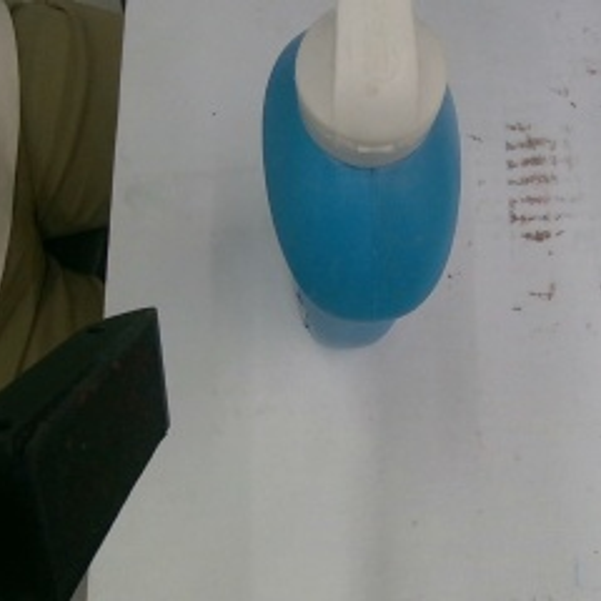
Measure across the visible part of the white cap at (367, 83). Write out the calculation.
Real size: about 3.1 cm
Endpoints: (296, 83), (444, 83)
Apparent size = 444 - 296 = 148 px
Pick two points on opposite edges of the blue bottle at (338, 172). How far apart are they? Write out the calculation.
Real size: about 4.9 cm
Endpoints: (266, 172), (459, 172)
Apparent size = 459 - 266 = 193 px
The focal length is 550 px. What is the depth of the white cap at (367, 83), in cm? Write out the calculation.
Distance = focal length * real size / apparent size = 550 * 3.1 / 148 = 11.5 cm
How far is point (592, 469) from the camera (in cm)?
29.2
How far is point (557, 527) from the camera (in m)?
0.286
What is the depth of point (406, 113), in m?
0.113
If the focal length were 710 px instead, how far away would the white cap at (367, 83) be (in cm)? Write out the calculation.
Distance = focal length * real size / apparent size = 710 * 3.1 / 148 = 14.9 cm
